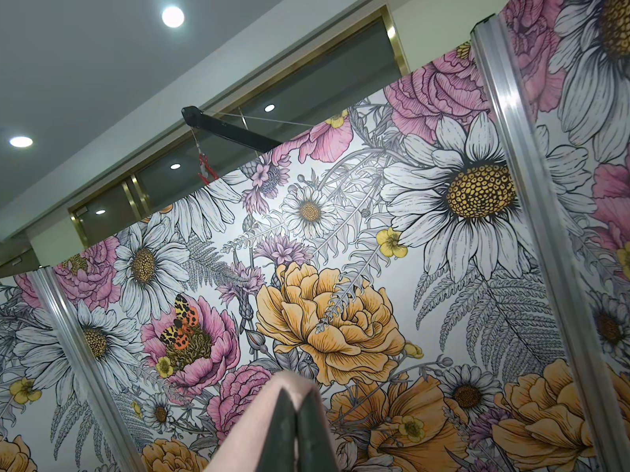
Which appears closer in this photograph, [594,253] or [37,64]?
[594,253]

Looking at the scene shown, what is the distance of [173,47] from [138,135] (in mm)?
770

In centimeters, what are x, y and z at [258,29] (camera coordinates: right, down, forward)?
(-39.2, -129.3, 182.2)

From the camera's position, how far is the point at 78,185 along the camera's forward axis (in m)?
2.243

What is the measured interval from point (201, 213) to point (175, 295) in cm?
22.9

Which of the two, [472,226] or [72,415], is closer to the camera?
[472,226]

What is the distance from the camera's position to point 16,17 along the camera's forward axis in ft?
3.732

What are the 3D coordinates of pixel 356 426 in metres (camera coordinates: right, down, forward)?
(0.101, 0.442, 0.641)

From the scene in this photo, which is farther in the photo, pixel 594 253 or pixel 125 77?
pixel 125 77

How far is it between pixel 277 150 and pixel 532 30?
448 millimetres

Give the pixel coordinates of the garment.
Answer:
(251, 424)

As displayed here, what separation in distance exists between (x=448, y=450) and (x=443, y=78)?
2.438ft

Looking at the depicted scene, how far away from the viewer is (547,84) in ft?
1.403

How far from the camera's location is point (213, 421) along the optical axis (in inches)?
28.17

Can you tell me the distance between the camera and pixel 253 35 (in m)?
1.832

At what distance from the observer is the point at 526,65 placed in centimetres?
45.2

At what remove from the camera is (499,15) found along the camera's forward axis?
0.470 metres

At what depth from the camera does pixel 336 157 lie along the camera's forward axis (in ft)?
1.906
